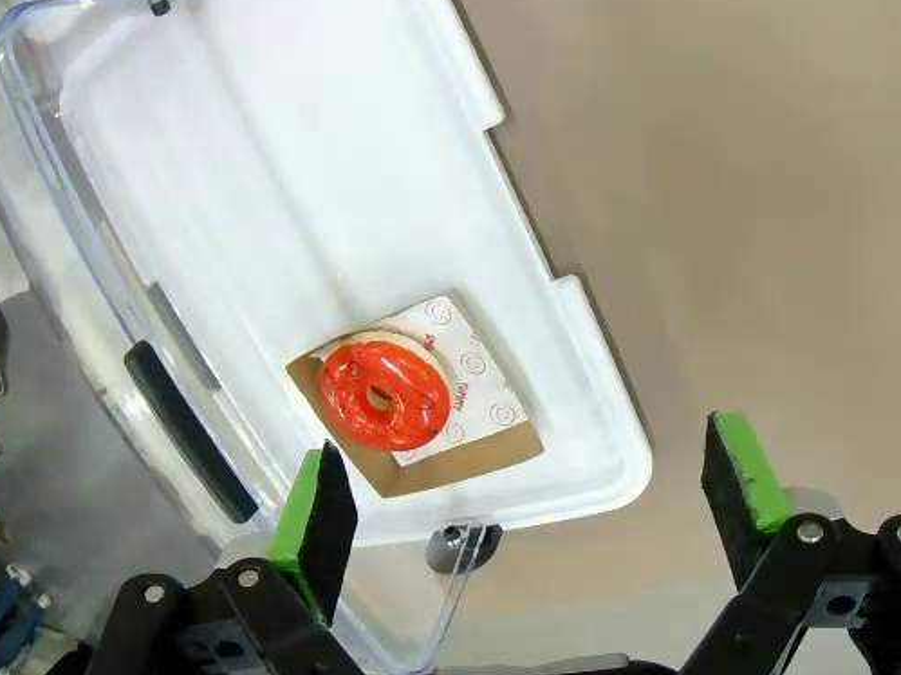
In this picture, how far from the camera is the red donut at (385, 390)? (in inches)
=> 16.7 inches
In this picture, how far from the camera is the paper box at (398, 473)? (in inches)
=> 18.8 inches
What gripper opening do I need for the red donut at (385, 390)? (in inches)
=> 3.5 inches
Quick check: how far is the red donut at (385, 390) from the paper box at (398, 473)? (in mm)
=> 91 millimeters
